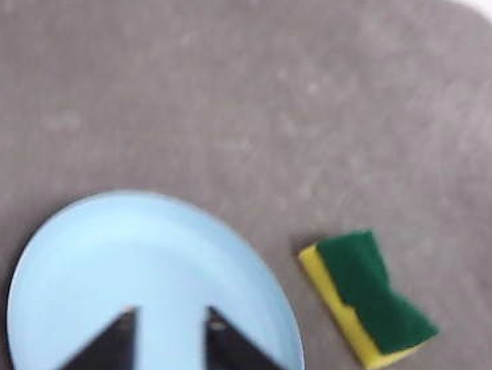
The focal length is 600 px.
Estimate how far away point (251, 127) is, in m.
0.587
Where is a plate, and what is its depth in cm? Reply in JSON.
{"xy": [136, 259], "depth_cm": 42.8}
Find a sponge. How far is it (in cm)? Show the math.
Pixel: (372, 301)
Endpoints: (331, 237), (405, 356)
Apparent size = √((405 − 331)² + (356 − 237)²) = 140 px
True size ≈ 10.8 cm
Distance = focal length × true size / apparent size = 600 × 10.8 / 140 = 46.3 cm
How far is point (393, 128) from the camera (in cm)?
70.6
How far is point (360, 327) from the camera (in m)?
0.476
